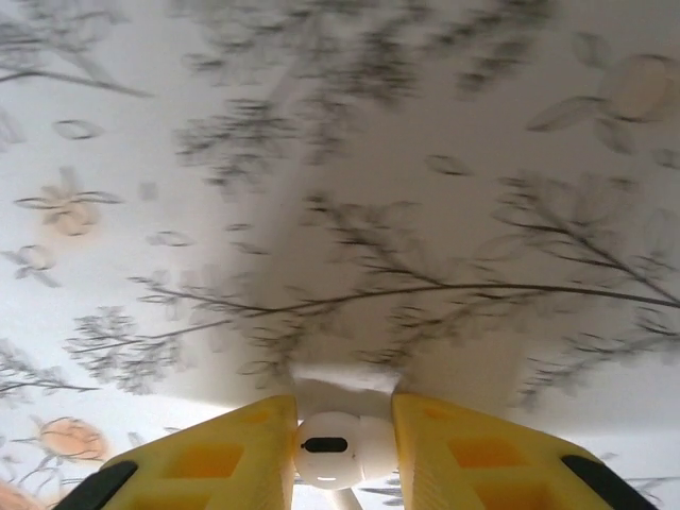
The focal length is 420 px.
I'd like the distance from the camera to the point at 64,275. 84 mm.
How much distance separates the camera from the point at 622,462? 93 mm.
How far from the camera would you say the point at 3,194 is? 76 mm.
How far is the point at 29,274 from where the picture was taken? 85 mm.
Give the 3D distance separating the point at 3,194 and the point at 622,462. 140 mm.
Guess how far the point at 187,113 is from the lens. 66 mm.
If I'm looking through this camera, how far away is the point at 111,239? 78 mm.
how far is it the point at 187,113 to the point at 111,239 30 mm.
